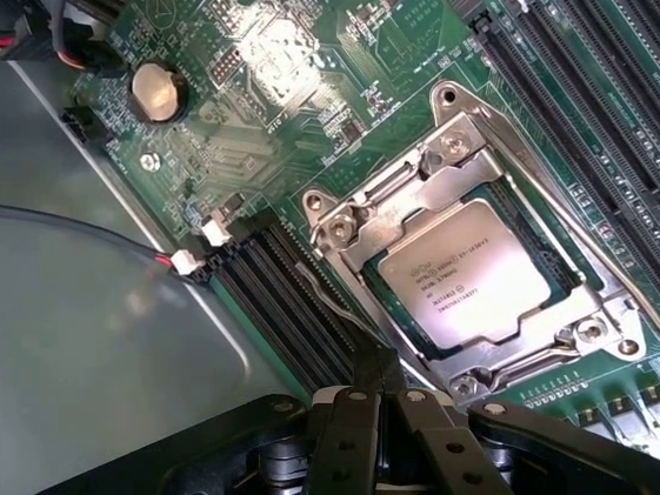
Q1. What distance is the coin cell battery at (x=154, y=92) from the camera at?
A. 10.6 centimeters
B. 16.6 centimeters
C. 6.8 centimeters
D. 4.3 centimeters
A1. B

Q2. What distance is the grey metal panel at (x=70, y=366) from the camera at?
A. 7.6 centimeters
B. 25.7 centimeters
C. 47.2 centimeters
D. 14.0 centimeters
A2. D

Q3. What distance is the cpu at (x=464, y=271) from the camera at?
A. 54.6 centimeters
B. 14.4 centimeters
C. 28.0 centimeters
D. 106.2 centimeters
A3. B

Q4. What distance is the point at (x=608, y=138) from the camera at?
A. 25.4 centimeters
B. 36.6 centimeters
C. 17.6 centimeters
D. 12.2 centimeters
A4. D

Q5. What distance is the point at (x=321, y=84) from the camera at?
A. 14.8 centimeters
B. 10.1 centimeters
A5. A

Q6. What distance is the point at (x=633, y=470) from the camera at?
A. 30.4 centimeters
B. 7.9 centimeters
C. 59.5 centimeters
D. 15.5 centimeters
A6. B

